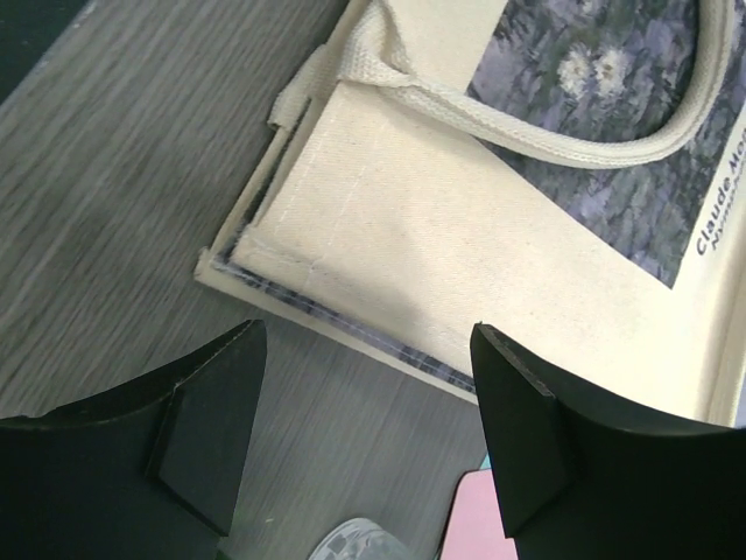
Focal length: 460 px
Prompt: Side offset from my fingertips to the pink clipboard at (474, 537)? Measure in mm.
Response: 90 to the right

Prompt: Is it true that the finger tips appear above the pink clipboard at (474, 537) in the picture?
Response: yes

